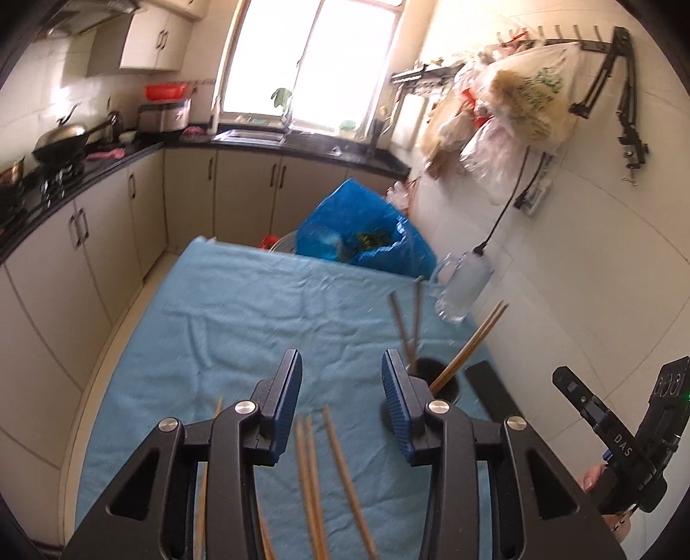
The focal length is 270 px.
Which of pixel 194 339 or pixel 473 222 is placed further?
pixel 473 222

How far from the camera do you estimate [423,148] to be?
1016mm

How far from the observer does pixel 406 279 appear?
667mm

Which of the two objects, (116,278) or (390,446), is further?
(116,278)

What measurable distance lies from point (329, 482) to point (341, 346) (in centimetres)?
23.0

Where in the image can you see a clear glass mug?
(464, 291)

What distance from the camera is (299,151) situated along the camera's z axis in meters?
1.27

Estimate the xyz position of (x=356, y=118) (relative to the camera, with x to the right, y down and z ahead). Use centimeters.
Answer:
(10.4, -126.7, 168.7)

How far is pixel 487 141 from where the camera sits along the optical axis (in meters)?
0.57

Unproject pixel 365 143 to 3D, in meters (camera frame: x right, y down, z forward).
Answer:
(0.164, -1.056, 1.726)

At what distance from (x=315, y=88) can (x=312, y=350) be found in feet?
6.25

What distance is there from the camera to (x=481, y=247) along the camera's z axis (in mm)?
726

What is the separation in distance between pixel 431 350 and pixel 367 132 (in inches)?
68.90

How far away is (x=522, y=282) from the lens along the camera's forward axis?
580mm

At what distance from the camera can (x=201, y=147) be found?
45.71 inches

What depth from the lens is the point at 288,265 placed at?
579mm

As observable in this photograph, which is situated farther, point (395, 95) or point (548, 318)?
point (395, 95)

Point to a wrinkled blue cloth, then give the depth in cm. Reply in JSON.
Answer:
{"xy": [242, 319], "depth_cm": 42.8}

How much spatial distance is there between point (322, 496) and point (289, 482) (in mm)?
44
